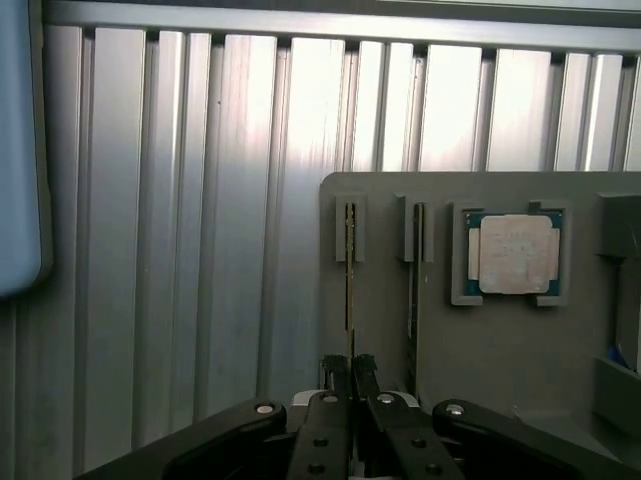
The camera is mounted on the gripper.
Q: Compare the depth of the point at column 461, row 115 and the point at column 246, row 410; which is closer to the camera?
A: the point at column 246, row 410
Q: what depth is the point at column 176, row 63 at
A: 23.7 cm
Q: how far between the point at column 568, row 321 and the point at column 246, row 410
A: 20.9 cm
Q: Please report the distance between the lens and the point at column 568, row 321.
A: 22.8 cm
